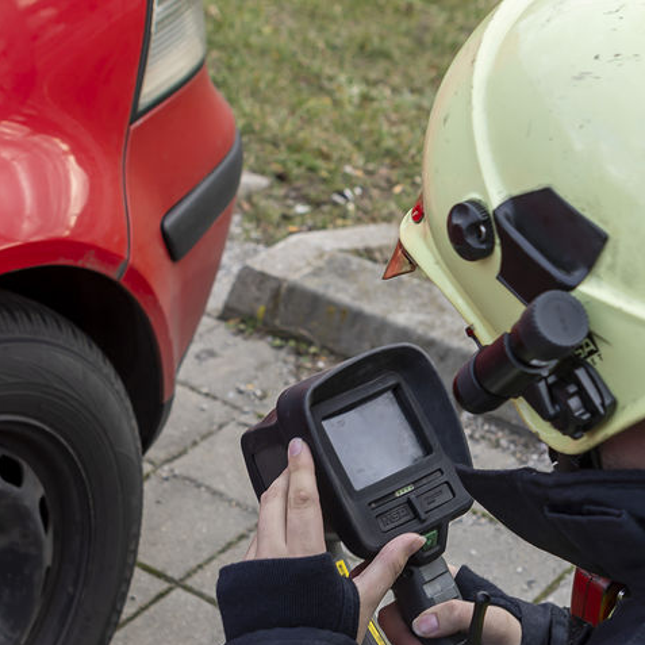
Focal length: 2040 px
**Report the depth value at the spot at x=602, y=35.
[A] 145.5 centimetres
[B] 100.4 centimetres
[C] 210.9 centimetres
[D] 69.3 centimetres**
[A] 145.5 centimetres

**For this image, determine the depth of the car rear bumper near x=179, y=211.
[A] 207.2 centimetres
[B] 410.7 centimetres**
[A] 207.2 centimetres

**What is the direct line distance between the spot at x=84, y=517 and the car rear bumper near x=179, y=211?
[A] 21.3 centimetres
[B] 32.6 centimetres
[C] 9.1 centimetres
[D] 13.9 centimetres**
[B] 32.6 centimetres

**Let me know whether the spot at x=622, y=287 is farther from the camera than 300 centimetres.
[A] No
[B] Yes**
[A] No

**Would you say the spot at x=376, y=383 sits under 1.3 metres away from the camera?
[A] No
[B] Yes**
[A] No

